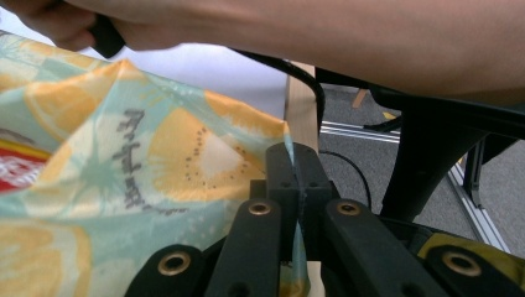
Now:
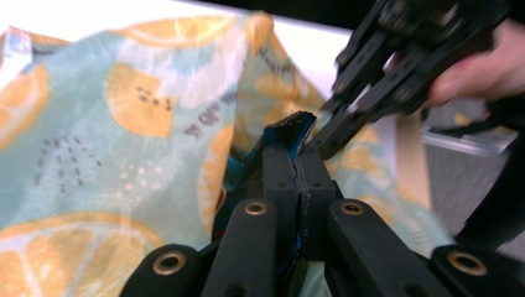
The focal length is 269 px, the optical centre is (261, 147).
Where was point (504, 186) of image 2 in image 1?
[403, 161]
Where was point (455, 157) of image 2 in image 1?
[387, 150]
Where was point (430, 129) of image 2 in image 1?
[364, 125]
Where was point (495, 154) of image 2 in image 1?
hidden
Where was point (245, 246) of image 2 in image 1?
on the gripper
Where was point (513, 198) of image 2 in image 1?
[411, 171]
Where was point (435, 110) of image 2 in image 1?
[367, 109]
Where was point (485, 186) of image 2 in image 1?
hidden
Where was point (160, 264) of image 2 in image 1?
on the gripper
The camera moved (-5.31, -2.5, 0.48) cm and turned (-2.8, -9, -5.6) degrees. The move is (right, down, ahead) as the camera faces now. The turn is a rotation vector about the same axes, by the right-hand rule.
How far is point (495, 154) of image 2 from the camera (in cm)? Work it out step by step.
Match in image 1: hidden, so can't triangulate
Depth ≈ 116.4 cm
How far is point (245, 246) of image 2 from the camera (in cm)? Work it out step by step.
Match in image 1: it moves with the camera, so can't triangulate
Depth ≈ 5.8 cm
